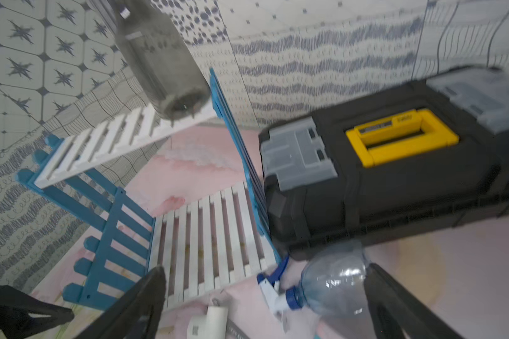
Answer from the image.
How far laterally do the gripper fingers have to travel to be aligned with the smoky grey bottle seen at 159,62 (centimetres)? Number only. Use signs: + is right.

-12.5

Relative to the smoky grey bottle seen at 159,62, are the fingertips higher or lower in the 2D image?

Lower

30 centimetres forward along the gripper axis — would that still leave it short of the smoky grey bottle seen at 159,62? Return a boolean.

False

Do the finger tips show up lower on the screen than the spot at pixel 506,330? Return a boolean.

False

